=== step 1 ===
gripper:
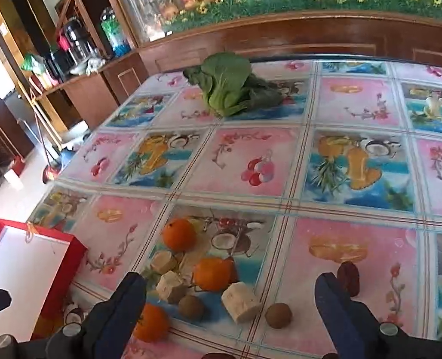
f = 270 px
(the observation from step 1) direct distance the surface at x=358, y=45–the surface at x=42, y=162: 121.2 in
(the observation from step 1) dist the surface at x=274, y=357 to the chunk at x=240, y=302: 2.1 in
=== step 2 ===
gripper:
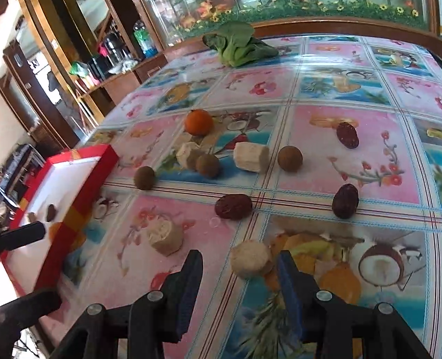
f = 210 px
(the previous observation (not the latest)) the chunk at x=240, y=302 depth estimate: 7.3 in
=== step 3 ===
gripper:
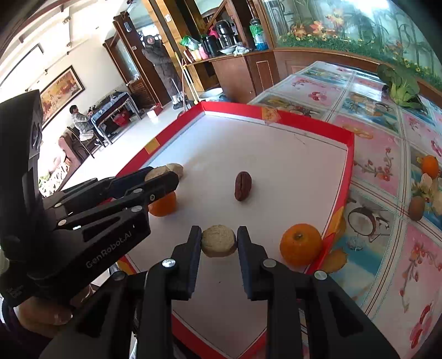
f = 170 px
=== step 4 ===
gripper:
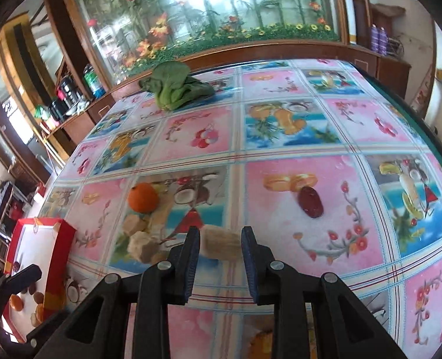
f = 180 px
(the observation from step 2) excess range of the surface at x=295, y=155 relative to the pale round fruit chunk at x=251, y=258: 1.6 in
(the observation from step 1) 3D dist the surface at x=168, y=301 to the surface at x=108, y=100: 59.6 in
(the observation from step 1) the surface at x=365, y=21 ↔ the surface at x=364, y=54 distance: 6.5 in
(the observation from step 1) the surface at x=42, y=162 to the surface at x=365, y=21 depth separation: 65.9 in
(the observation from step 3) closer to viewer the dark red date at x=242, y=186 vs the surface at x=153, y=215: the dark red date at x=242, y=186
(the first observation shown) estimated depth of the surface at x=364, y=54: 38.0 in
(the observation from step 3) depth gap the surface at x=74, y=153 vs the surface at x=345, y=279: 103.9 in
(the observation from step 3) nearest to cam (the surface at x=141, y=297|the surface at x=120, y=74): the surface at x=141, y=297
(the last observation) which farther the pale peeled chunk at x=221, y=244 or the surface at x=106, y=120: the surface at x=106, y=120
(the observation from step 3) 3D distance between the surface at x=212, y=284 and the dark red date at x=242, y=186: 3.6 in
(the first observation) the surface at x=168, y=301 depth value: 8.4 in
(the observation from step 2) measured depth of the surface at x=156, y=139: 11.6 in
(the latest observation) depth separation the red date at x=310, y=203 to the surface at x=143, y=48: 30.6 in
